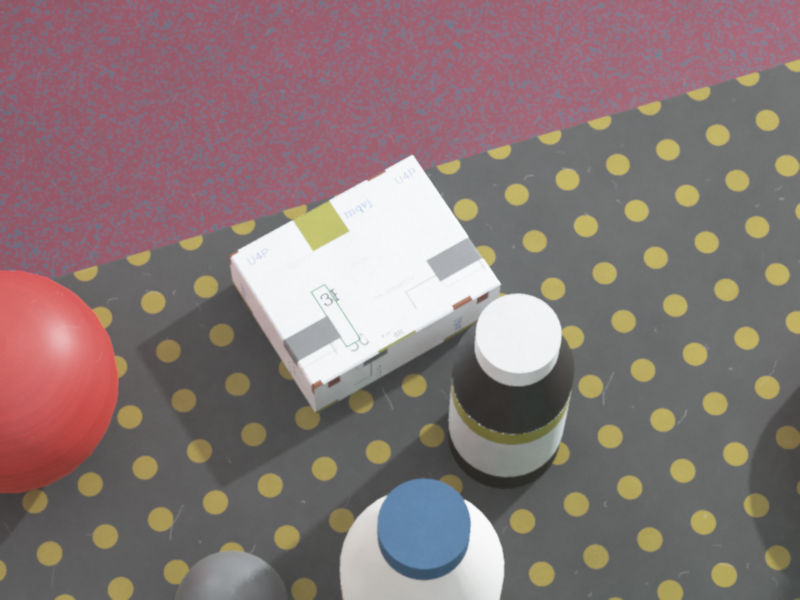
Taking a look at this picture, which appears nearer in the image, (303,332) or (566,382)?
(566,382)

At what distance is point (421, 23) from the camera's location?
1.774 meters

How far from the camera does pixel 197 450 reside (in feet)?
2.971

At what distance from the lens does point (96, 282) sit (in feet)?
3.062

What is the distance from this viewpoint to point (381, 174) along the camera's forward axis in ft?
3.021

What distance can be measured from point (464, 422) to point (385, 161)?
886 millimetres

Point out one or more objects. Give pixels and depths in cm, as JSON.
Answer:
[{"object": "box", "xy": [364, 283], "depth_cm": 90.2}]

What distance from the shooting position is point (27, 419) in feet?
2.749

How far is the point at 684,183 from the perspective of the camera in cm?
95.2

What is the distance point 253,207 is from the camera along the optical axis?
1.712 m

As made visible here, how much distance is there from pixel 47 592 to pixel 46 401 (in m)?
0.087

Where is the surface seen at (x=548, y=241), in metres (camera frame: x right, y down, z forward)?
(0.061, -0.024, 0.942)

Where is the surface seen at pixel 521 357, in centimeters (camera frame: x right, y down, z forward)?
(4.3, 2.0, 80.6)

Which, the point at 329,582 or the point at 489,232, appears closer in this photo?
the point at 329,582

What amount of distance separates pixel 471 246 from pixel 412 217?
2.6 centimetres

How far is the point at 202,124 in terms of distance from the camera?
173.8cm

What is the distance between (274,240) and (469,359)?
0.119 meters
